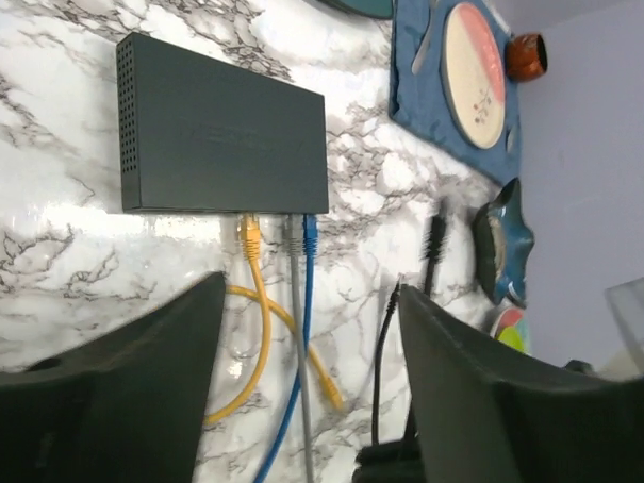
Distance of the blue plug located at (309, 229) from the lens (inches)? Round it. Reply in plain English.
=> The depth of the blue plug located at (309, 229) is 13 in.
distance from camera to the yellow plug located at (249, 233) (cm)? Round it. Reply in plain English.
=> Relative to the camera, the yellow plug located at (249, 233) sits at a depth of 30 cm.
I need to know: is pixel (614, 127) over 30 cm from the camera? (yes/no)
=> yes
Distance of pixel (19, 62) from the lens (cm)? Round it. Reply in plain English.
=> The range from the camera to pixel (19, 62) is 21 cm.
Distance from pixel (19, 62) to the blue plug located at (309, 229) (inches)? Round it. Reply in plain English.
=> The estimated distance from pixel (19, 62) to the blue plug located at (309, 229) is 8 in.
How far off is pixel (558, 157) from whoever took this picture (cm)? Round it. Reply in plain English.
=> The depth of pixel (558, 157) is 74 cm.
